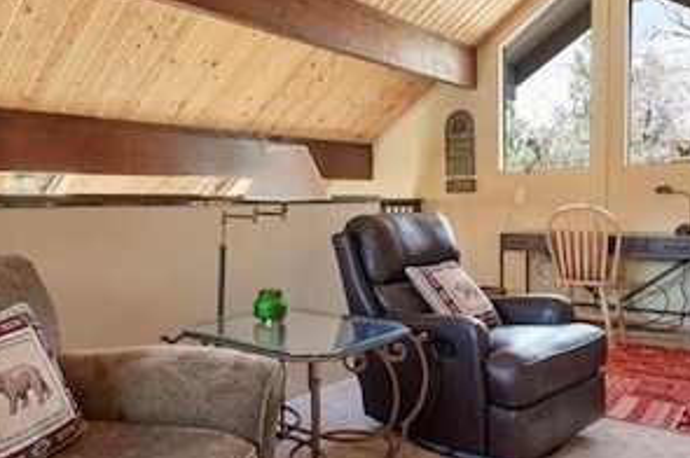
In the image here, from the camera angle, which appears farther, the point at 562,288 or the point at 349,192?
the point at 349,192

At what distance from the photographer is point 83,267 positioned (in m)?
2.38

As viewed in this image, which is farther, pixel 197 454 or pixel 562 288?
pixel 562 288

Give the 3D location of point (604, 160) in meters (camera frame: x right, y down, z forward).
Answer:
(2.01, -0.54, 5.24)

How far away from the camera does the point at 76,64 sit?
3.86 metres

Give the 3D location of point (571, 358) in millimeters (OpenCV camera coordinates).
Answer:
(861, 494, 2568)

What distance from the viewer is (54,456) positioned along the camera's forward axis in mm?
1459

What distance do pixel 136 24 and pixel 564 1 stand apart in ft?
11.5

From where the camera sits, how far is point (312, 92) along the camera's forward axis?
529 centimetres

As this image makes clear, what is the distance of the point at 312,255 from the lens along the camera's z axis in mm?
3464

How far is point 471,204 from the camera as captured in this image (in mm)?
5938

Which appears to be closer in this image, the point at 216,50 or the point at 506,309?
the point at 506,309

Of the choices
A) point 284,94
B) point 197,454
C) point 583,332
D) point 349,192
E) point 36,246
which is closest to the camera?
point 197,454

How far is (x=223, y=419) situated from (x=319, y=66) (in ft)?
12.6

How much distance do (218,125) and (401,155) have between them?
77.7 inches

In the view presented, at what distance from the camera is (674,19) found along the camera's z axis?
197 inches

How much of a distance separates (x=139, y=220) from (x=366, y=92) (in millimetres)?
3473

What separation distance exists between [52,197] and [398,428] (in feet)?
5.31

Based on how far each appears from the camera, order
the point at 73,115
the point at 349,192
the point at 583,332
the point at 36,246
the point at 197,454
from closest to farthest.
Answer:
the point at 197,454, the point at 36,246, the point at 583,332, the point at 73,115, the point at 349,192

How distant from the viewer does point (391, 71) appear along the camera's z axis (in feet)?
18.4

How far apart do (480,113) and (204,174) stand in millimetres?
2486

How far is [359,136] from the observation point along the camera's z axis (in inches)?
248

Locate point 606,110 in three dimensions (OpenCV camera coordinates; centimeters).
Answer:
(202, -92, 521)
